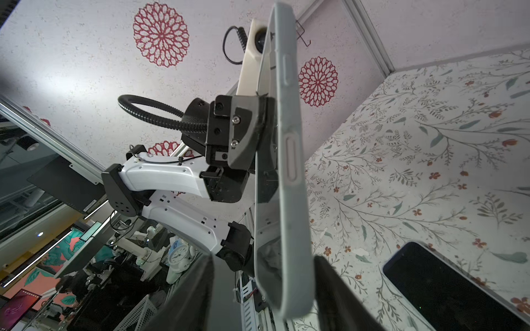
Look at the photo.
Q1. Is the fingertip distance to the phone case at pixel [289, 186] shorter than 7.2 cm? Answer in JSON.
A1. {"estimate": true}

